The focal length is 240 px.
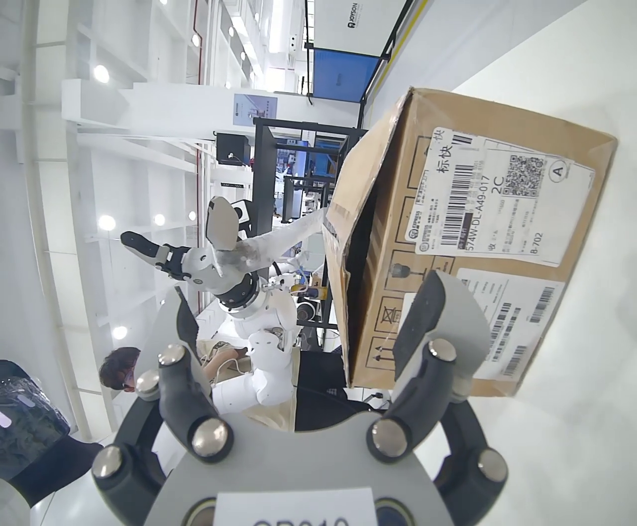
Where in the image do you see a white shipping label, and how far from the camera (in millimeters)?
(503, 193), 165 millimeters

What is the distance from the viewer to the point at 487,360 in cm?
21.1

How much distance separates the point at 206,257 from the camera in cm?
29.5

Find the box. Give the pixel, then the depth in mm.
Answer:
[388,219], 174 mm

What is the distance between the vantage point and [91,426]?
3297 millimetres

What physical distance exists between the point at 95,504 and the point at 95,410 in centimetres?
432.9

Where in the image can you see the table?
(572,424)

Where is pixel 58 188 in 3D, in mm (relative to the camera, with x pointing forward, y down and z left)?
(2698, -965, 3050)

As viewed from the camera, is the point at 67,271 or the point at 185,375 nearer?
the point at 185,375

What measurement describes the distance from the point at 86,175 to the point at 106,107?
921 millimetres

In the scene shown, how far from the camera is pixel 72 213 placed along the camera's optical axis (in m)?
2.780

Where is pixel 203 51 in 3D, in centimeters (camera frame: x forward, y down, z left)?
(398.0, -384.2, 193.0)

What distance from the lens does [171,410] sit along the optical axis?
2.60 inches

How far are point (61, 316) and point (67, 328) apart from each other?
0.601 ft

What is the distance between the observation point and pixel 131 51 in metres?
3.061

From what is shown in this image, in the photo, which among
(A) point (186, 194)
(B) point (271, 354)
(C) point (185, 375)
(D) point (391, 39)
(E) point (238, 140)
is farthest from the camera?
(A) point (186, 194)

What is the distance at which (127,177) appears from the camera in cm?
360.7

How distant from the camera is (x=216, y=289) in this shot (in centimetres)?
31.2

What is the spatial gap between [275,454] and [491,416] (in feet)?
1.010

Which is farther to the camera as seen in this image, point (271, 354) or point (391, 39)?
point (391, 39)
